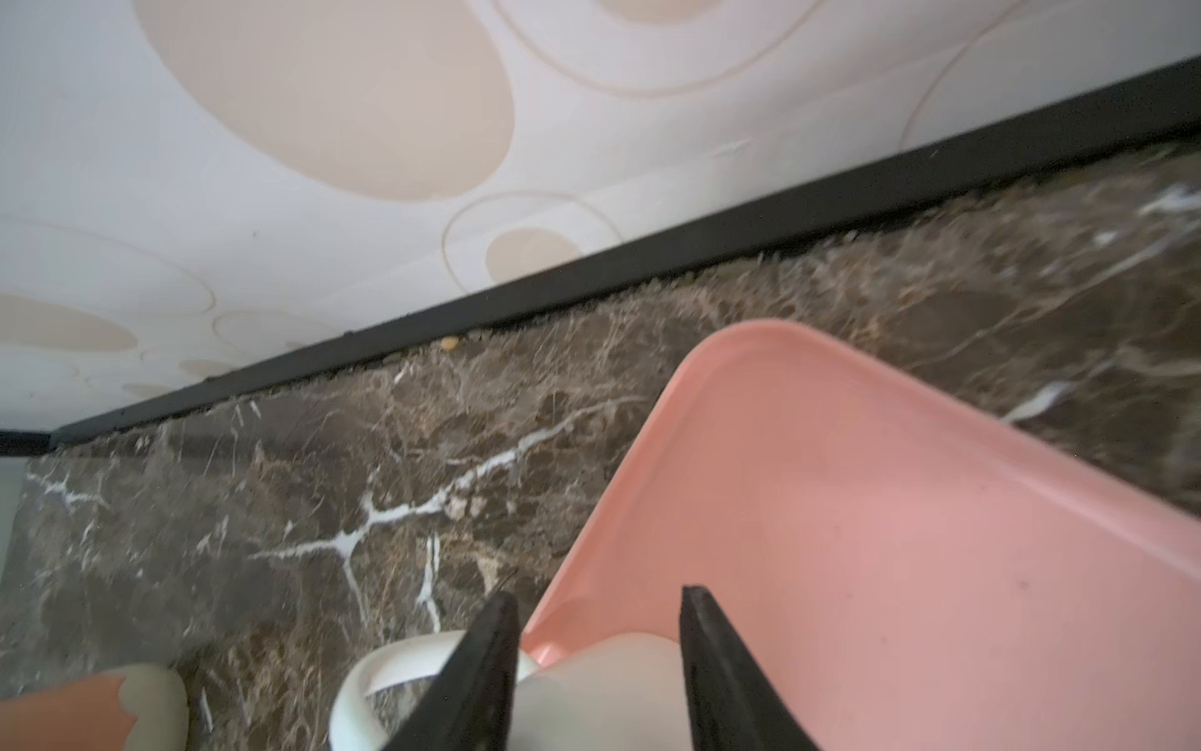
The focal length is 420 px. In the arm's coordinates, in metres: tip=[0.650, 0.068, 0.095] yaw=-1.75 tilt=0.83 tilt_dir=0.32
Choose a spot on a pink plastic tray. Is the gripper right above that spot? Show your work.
Pink plastic tray: at (957, 590)
Where the gripper would land: (682, 560)
Offset right in the picture: about 0.080 m
Offset up in the picture: about -0.003 m
Picture right, in the arm's axes = (cos(yaw), sin(yaw)) = (cos(-1.75), sin(-1.75)) = (-0.178, -0.984)
Picture up, in the arm's axes = (-sin(yaw), cos(yaw)) = (0.984, -0.178)
Move = offset right * picture right + offset up * picture up = 0.080 * (-0.178, -0.984) + (-0.003) * (0.984, -0.178) = (-0.017, -0.078) m
Goal = tip + move = (0.650, 0.068) + (-0.017, -0.078) = (0.633, -0.010) m
Length of the move = sqrt((-0.017)^2 + (-0.078)^2) = 0.080 m
Lined up (within 0.02 m)? 0.080 >= 0.02, so no
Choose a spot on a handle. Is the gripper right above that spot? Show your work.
Handle: at (352, 721)
Where the gripper would land: (682, 560)
Offset right in the picture: about -0.070 m
Offset up in the picture: about -0.032 m
Picture right, in the arm's axes = (cos(yaw), sin(yaw)) = (cos(-1.75), sin(-1.75)) = (-0.178, -0.984)
Picture up, in the arm's axes = (-sin(yaw), cos(yaw)) = (0.984, -0.178)
Move = offset right * picture right + offset up * picture up = -0.070 * (-0.178, -0.984) + (-0.032) * (0.984, -0.178) = (-0.019, 0.075) m
Goal = tip + move = (0.650, 0.068) + (-0.019, 0.075) = (0.631, 0.143) m
Length of the move = sqrt((-0.019)^2 + 0.075^2) = 0.077 m
Lined up (within 0.02 m)? 0.077 >= 0.02, so no
